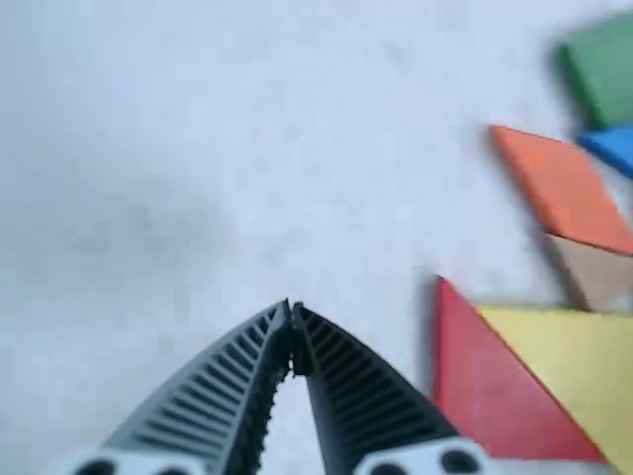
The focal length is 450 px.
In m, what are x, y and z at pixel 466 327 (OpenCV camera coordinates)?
(0.058, 0.034, 0.173)

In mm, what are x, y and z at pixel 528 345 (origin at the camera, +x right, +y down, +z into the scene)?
(84, 42, 177)

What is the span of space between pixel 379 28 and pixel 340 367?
0.448 feet

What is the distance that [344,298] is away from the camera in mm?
177

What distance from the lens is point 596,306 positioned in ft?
0.59

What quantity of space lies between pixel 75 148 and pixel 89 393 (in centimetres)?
9.4

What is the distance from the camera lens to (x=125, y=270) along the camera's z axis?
0.17 metres

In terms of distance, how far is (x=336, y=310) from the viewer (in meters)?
0.18

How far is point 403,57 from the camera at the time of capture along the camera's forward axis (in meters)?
0.18

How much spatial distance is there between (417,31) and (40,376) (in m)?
0.20

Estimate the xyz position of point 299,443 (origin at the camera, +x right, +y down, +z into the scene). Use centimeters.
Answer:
(-0.7, 8.1, 17.7)

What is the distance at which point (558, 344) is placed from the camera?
0.583ft

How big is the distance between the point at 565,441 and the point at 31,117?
0.800 feet

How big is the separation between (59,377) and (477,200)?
0.18 m

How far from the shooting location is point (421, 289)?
17.9cm

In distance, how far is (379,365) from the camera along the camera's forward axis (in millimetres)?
101

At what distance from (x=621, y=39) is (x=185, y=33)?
171 mm

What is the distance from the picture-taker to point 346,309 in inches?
6.98
